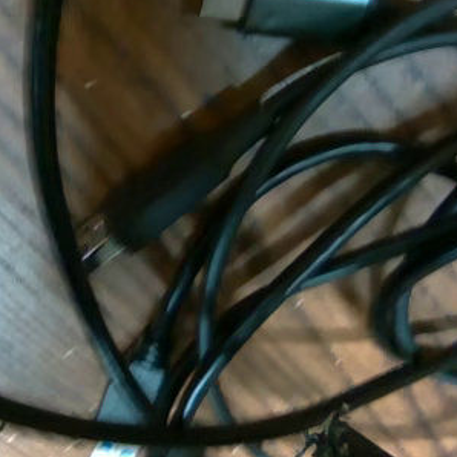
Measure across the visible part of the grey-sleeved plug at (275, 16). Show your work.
Actual span ≈ 2.8 cm
Endpoints: (209, 16), (368, 16)
Apparent span = 368 − 209 = 159 px
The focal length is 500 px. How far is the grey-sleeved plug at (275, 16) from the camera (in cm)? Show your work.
Depth = focal length × actual span ÷ apparent span = 500 × 2.8 ÷ 159 = 8.8 cm
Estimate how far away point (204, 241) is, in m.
0.112
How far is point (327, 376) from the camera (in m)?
0.137
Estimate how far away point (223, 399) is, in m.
0.136
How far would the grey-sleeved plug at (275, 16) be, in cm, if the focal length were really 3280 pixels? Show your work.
Depth = focal length × actual span ÷ apparent span = 3280 × 2.8 ÷ 159 = 57.8 cm
